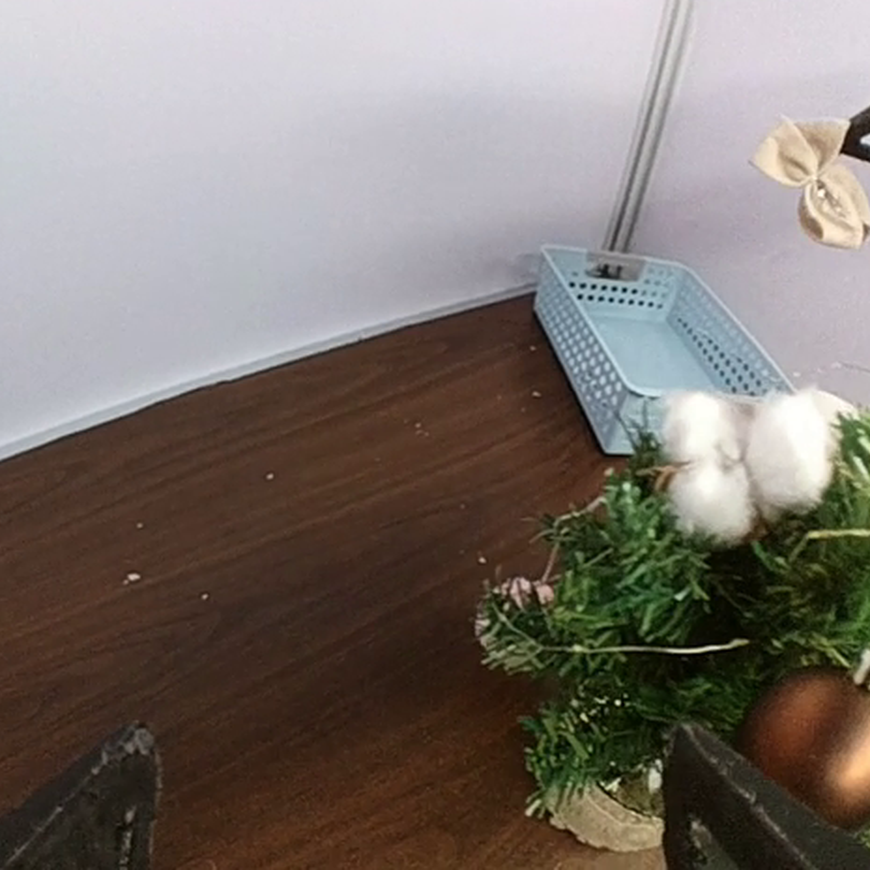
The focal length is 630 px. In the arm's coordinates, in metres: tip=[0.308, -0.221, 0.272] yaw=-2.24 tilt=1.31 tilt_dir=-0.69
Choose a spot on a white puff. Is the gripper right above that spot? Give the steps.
White puff: at (711, 494)
Spot straight below the gripper: below the image
Error right in the image ~ 0.107 m
Error up in the image ~ 0.106 m
Image right, in the arm's axes = (cos(yaw), sin(yaw)) = (cos(-2.24), sin(-2.24)) = (-0.620, -0.784)
Image up, in the arm's axes = (-sin(yaw), cos(yaw)) = (0.784, -0.620)
Move = error right * image right + error up * image up = 0.107 * (-0.620, -0.784) + 0.106 * (0.784, -0.620) = (0.017, -0.150) m
New position = tip + move = (0.308, -0.221) + (0.017, -0.150) = (0.325, -0.371) m
Length of the move = sqrt(0.017**2 + (-0.150)**2) = 0.151 m
Lined up (within 0.02 m)? 0.151 >= 0.02, so no
